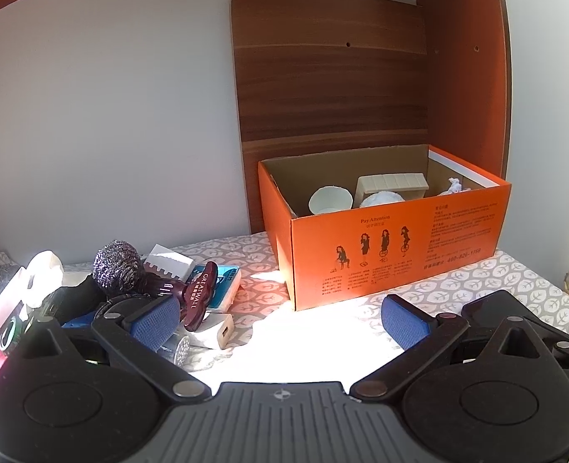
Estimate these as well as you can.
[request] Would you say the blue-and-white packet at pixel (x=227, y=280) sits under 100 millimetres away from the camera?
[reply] No.
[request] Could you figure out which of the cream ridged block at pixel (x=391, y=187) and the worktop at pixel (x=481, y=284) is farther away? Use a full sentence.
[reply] Depth comparison of the cream ridged block at pixel (x=391, y=187) and the worktop at pixel (x=481, y=284): the farther is the cream ridged block.
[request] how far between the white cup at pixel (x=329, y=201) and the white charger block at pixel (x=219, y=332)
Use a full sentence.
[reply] The distance separating the white cup at pixel (x=329, y=201) and the white charger block at pixel (x=219, y=332) is roughly 247 millimetres.
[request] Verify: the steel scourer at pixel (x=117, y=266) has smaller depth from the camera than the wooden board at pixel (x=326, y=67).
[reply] Yes.
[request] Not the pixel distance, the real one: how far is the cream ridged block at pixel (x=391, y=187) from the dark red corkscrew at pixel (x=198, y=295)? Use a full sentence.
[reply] The cream ridged block at pixel (x=391, y=187) and the dark red corkscrew at pixel (x=198, y=295) sit about 300 millimetres from each other.
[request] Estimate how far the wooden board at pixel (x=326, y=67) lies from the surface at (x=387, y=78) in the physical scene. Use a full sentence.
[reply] The surface at (x=387, y=78) and the wooden board at pixel (x=326, y=67) sit about 104 millimetres from each other.
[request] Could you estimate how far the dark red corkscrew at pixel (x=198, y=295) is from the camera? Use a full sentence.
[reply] In camera coordinates, the dark red corkscrew at pixel (x=198, y=295) has a depth of 249 millimetres.
